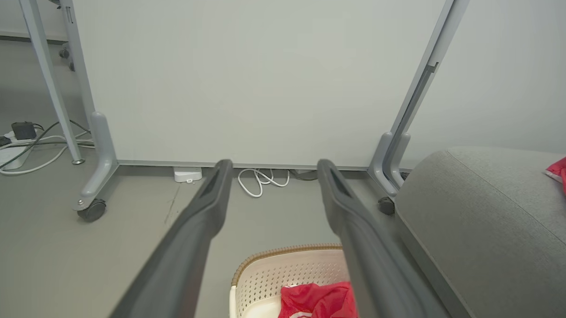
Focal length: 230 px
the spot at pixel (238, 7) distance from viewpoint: 543 mm
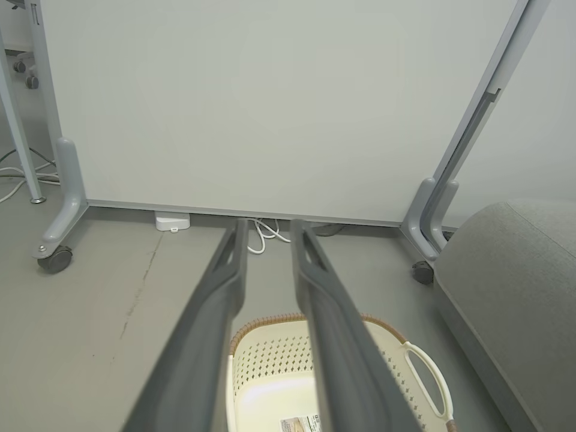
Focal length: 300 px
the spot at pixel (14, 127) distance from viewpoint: 699 mm
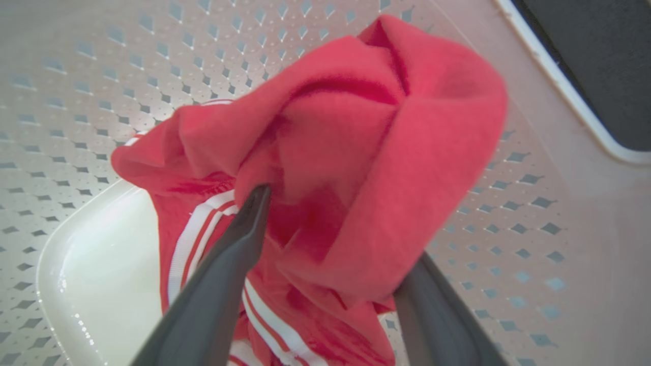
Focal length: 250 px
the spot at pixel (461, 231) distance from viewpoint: 150 mm
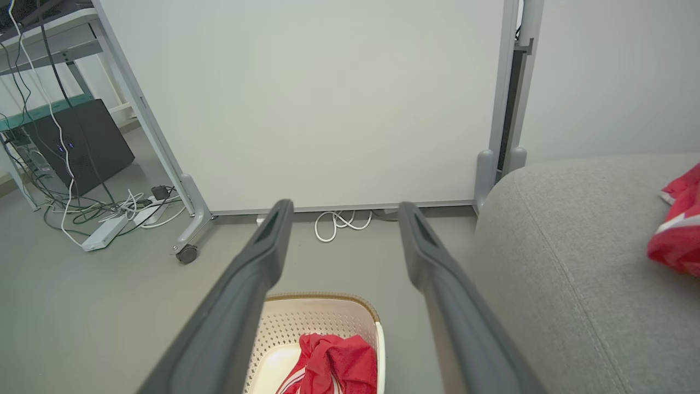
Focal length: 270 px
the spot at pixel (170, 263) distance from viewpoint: 892 mm
